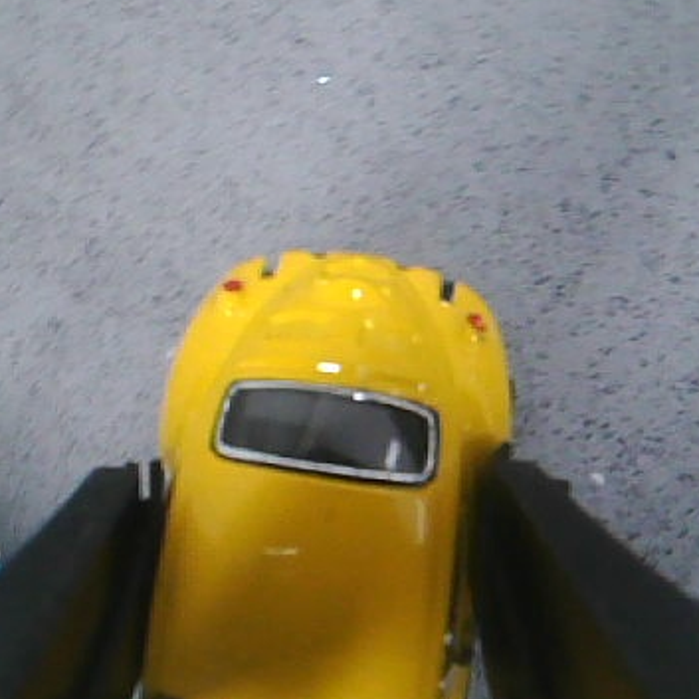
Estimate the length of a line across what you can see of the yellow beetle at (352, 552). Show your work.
Physical size ≈ 3.4 cm
Edge pixels: (167, 529), (464, 566)
Size in the image = √((464 − 167)² + (566 − 529)²) = 299 px
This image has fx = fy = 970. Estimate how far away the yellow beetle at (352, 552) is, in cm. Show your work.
Distance = focal length × physical size ÷ size in the image = 970 × 3.4 ÷ 299 = 11.0 cm
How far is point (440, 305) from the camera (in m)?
0.128
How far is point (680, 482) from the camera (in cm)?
27.1
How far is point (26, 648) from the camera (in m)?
0.077
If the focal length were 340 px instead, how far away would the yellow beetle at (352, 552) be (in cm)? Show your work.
Distance = focal length × physical size ÷ size in the image = 340 × 3.4 ÷ 299 = 3.9 cm
